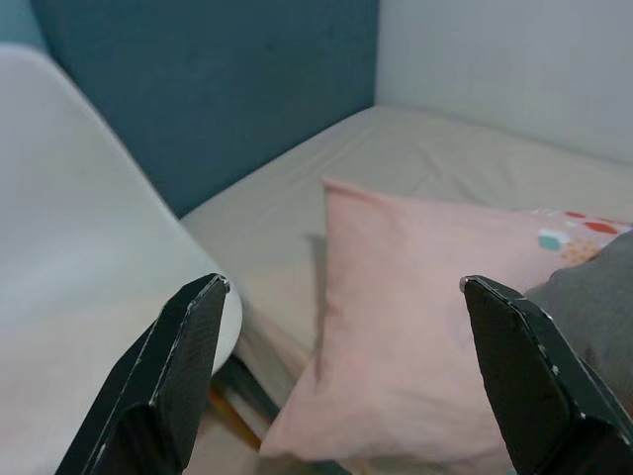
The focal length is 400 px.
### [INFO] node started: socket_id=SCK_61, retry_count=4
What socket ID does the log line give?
The socket ID is SCK_61.

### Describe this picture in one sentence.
An open black gripper is in front of a pale bed with a pink pillow and something grey on it, with a white chair on the left and a teal panel behind.

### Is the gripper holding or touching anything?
The gripper is open and does not appear to be holding anything.

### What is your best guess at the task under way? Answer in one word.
Tidying

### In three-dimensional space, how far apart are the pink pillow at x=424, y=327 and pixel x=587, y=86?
about 31.6 inches

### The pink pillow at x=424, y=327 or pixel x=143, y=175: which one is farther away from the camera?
pixel x=143, y=175

